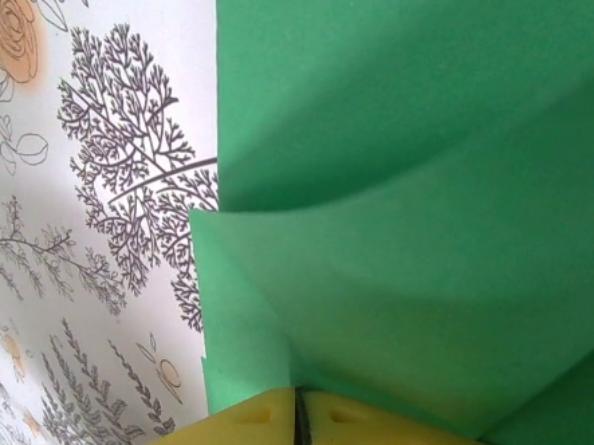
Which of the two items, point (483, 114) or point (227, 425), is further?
point (227, 425)

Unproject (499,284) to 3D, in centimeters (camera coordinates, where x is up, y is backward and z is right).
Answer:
(-0.7, -6.1, 2.4)

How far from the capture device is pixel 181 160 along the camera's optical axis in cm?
9.4

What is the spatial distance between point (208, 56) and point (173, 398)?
0.284ft

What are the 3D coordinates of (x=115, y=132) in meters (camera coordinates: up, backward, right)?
(0.018, -0.105, -0.037)

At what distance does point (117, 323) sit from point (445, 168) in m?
0.105

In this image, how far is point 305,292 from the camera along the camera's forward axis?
81 millimetres

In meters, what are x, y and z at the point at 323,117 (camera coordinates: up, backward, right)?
(0.014, -0.069, 0.004)

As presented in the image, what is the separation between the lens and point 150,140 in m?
0.098

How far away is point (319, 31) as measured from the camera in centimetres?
6.5

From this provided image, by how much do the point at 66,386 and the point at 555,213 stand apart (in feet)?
0.587

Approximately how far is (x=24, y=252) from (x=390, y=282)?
5.44 inches

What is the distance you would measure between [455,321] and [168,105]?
0.059 m

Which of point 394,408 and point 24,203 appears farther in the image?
point 24,203

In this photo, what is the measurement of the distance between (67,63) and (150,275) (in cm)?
4.8

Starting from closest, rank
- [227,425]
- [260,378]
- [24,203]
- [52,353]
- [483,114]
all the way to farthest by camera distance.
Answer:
[483,114] < [227,425] < [260,378] < [24,203] < [52,353]

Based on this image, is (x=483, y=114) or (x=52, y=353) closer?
(x=483, y=114)

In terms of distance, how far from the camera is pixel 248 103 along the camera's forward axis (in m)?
0.077

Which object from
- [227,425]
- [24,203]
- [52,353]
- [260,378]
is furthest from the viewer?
[52,353]

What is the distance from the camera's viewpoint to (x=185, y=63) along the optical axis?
0.276 feet

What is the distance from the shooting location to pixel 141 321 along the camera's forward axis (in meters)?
0.127

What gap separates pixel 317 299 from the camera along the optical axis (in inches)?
3.15

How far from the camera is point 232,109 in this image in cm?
8.0
